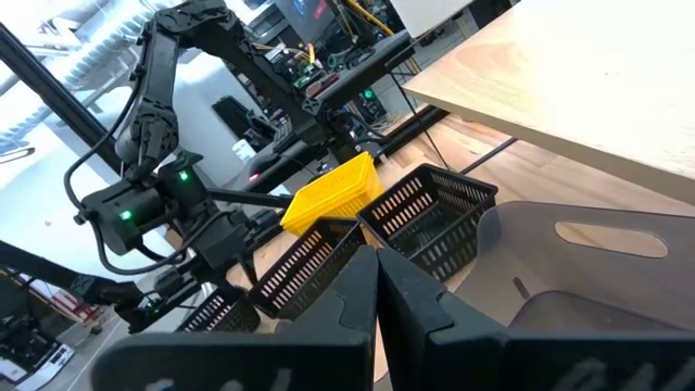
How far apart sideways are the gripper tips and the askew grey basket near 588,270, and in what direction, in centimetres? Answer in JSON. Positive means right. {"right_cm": 14.7}
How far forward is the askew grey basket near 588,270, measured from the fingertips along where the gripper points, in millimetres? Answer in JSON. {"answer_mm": 100}
